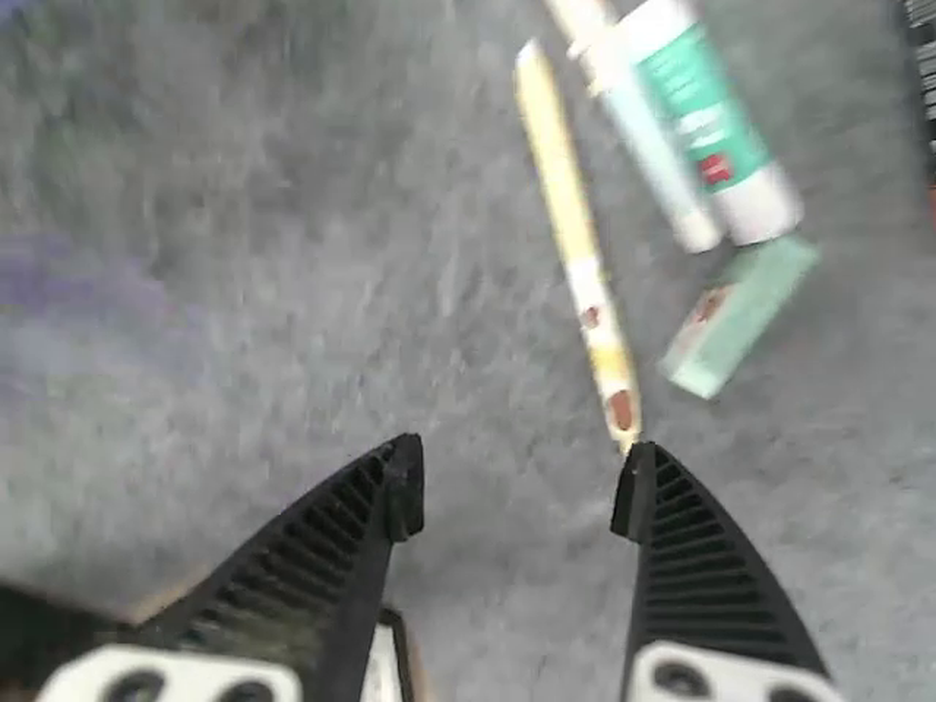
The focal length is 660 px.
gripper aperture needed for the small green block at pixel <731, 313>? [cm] Maybe 2.3 cm.
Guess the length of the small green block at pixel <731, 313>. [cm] It's 6.1 cm long.
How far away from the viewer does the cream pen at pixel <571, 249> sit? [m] Close to 0.226 m.
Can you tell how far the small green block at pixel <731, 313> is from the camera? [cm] It's 22.4 cm away.
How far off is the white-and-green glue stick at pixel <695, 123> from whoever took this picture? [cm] Around 20.7 cm.
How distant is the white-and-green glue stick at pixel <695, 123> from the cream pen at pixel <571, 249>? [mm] Estimated: 55 mm.
